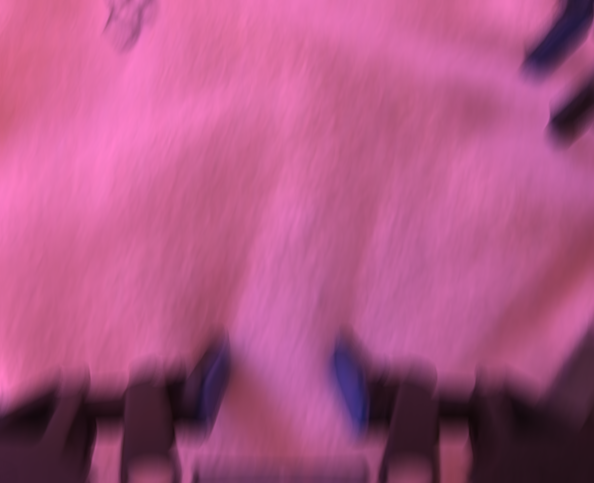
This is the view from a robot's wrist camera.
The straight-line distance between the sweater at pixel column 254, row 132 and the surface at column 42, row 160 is 10.0 centimeters.
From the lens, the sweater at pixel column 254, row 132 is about 18.7 centimeters away.
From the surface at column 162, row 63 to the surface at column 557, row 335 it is 22.5 centimeters.
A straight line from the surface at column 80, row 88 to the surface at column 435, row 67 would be 18.3 centimeters long.
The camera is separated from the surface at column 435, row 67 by 21.1 centimeters.
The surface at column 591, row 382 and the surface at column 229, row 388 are 16.4 centimeters apart.
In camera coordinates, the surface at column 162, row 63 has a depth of 19.9 centimeters.
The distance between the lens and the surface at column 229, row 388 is 15.4 centimeters.
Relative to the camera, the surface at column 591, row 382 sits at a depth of 16.6 centimeters.
